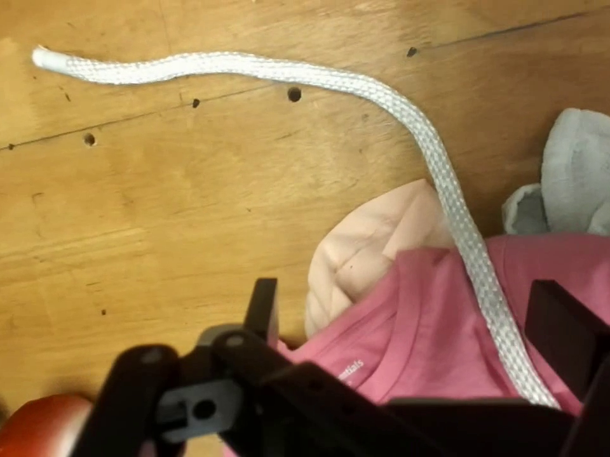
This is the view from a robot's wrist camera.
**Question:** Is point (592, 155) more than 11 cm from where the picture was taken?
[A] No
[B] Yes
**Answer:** B

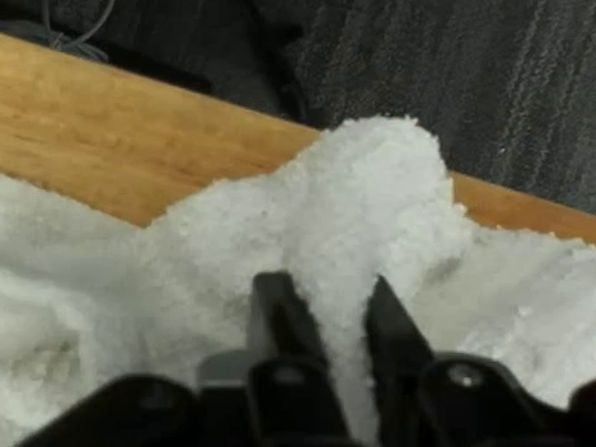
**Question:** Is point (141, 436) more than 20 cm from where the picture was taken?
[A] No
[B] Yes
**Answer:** A

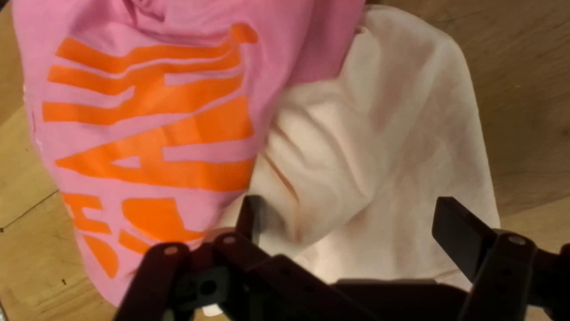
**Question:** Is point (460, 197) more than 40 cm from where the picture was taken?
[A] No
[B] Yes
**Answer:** A

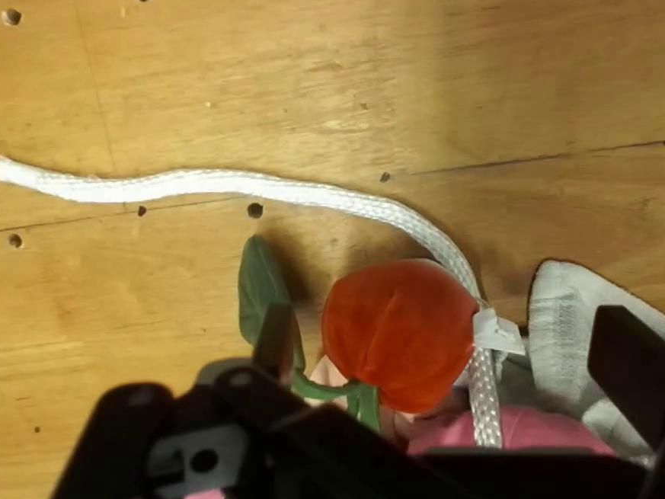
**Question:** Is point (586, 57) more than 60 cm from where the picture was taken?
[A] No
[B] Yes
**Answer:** A

